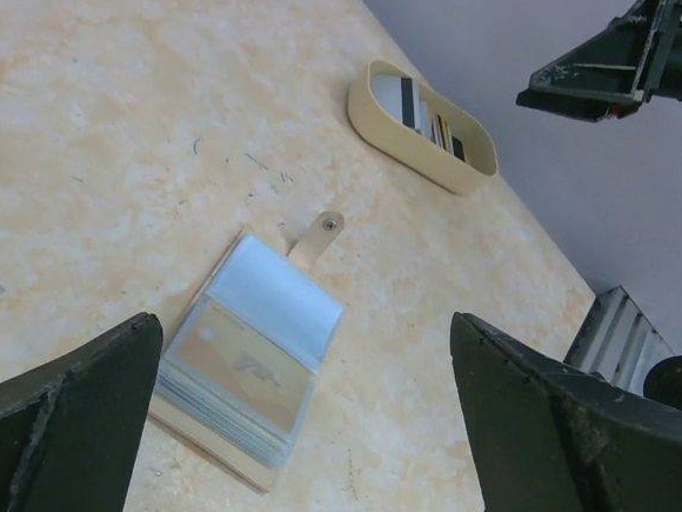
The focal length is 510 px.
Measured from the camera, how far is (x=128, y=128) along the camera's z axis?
1.211 ft

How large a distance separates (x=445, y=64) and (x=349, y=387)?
56.3cm

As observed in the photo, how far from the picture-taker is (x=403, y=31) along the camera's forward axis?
77.9 cm

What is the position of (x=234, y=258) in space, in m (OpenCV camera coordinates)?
(-0.076, 0.002, 0.358)

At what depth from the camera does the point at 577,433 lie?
0.08 m

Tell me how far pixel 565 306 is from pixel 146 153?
505mm

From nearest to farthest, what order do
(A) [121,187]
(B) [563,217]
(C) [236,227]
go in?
(A) [121,187] < (C) [236,227] < (B) [563,217]

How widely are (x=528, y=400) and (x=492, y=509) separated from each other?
0.04 meters

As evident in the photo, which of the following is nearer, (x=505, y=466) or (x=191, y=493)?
(x=505, y=466)

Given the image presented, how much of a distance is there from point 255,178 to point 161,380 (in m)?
0.20

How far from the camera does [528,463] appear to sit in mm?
98

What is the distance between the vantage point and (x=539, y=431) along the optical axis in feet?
0.31

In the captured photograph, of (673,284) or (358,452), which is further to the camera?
(673,284)

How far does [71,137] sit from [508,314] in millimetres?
442

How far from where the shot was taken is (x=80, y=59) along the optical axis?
37.3 centimetres

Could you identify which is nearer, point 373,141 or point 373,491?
point 373,491

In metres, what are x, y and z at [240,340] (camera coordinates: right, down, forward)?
(-0.065, 0.054, 0.321)

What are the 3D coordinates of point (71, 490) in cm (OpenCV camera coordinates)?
(-5.0, 4.3, 8.9)

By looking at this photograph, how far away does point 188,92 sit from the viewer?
425 millimetres

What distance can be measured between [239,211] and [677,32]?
388 mm

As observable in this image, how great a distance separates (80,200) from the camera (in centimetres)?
31.7

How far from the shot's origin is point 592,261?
0.75 metres

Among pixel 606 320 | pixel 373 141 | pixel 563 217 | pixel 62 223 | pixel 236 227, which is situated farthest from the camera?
pixel 563 217
